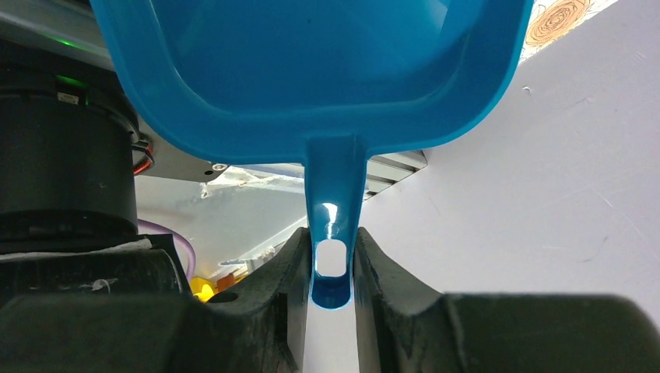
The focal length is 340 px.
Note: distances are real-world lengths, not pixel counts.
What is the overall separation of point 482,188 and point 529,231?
0.192 ft

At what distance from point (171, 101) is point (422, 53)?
0.281 feet

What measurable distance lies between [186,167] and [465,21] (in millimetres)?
187

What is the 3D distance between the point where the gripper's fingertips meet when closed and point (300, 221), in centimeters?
26.2

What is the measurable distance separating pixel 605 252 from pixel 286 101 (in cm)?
29.0

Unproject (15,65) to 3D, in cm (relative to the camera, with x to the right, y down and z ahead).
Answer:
(-12.0, -4.7, 12.7)

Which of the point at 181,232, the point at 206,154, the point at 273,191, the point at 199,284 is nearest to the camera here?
the point at 206,154

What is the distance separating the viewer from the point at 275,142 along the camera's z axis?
4.38 inches

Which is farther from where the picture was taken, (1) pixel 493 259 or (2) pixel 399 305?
(1) pixel 493 259

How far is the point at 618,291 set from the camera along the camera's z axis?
261mm

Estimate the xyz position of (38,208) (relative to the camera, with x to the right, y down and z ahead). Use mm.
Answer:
(-101, 6, 115)

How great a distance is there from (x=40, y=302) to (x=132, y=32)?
8.7 cm

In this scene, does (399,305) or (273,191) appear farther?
(273,191)

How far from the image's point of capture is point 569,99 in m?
0.290

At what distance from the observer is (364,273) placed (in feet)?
0.324

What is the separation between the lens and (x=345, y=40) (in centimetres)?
11.4

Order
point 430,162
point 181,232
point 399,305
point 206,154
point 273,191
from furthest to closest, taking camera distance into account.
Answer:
point 430,162 > point 181,232 > point 273,191 > point 206,154 > point 399,305

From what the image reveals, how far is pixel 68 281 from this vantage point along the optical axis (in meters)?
0.095

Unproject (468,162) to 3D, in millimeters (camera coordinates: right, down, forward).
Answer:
(139, -29, 346)

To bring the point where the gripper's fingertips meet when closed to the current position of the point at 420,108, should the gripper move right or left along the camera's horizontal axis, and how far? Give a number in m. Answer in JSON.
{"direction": "right", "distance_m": 0.032}

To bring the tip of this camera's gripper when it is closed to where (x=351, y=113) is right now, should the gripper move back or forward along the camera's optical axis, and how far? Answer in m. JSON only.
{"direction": "back", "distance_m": 0.029}

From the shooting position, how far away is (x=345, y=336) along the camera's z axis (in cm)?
43.5

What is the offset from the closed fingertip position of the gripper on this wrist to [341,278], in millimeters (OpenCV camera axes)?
(4, 17, -17)

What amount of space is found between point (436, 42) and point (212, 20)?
0.075 m

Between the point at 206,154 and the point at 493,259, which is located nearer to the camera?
the point at 206,154

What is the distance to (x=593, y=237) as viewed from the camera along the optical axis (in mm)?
273

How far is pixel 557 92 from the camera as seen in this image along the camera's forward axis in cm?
29.7
